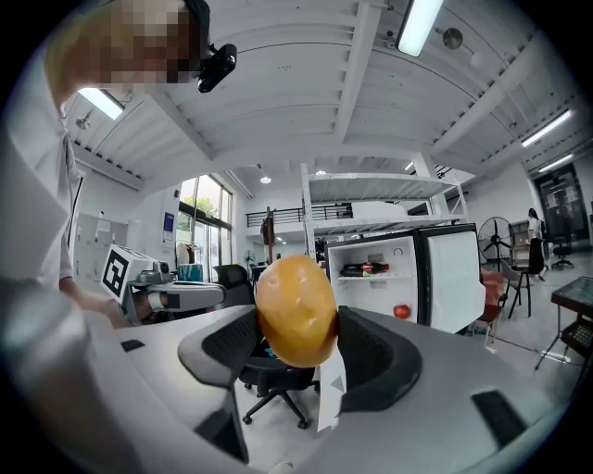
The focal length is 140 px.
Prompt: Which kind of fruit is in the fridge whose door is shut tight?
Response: The fridge door is actually open, and a round red fruit or vegetable can be seen inside.

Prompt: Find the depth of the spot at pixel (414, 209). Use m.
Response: 3.39

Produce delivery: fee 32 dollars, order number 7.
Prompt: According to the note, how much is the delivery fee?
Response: 32 dollars

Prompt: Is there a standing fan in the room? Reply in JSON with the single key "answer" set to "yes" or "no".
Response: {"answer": "yes"}

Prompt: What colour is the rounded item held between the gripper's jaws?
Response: Orange-yellow

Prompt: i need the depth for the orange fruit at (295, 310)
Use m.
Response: 0.08

